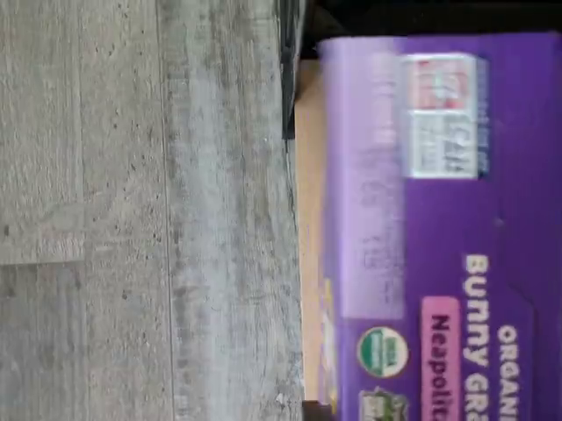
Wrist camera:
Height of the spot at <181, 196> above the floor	0.0 cm
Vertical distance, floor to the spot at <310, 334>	7.1 cm
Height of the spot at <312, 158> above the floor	7.5 cm
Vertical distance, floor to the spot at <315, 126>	7.5 cm
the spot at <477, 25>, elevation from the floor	13.3 cm
